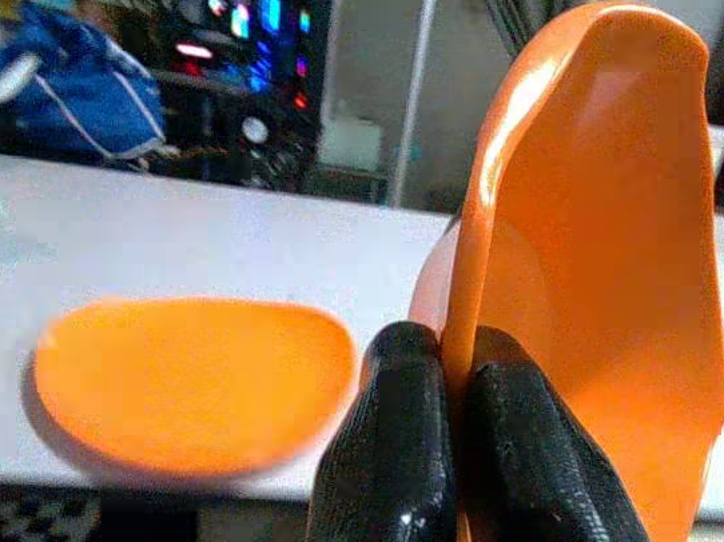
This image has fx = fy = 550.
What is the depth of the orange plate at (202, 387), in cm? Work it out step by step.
Actual span: about 18.9 cm
Edges: (38, 387), (349, 387)
Span in pixels = 349 - 38 = 311 px
Distance from the camera = focal length * actual span / span in pixels = 550 * 18.9 / 311 = 33.4 cm
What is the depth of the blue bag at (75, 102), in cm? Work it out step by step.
Actual span: about 22.7 cm
Edges: (54, 150), (106, 34)
Span in pixels = sqrt((106 - 54)^2 + (150 - 34)^2) = 127 px
Distance from the camera = focal length * actual span / span in pixels = 550 * 22.7 / 127 = 98.3 cm
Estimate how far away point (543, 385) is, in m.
0.07
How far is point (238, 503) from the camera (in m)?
0.28
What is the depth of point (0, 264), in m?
0.49
